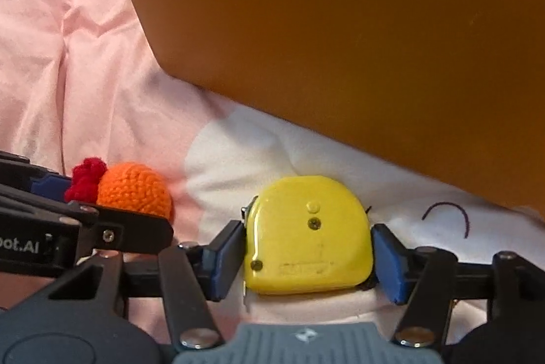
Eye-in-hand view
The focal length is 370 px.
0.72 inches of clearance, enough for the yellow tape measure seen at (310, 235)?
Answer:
No.
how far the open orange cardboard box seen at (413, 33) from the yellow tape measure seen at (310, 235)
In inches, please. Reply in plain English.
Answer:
My estimate is 3.0 inches.
